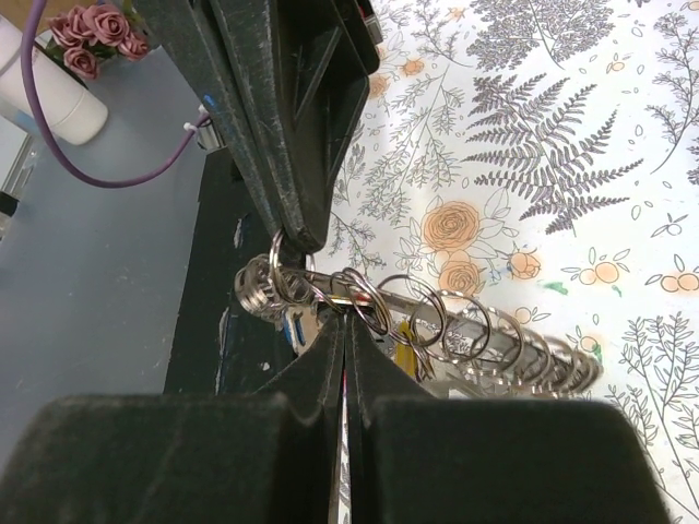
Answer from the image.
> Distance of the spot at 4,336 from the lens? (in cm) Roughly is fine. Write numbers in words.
Forty-nine centimetres
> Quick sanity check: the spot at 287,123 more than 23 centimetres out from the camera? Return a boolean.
False
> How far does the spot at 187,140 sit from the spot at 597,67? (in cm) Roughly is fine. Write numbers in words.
Forty-one centimetres
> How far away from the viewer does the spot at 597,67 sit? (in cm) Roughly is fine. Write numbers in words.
Thirty centimetres
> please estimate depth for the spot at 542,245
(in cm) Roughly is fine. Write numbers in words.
Twenty-six centimetres
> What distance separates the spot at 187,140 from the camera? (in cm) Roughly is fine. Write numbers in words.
Forty-nine centimetres
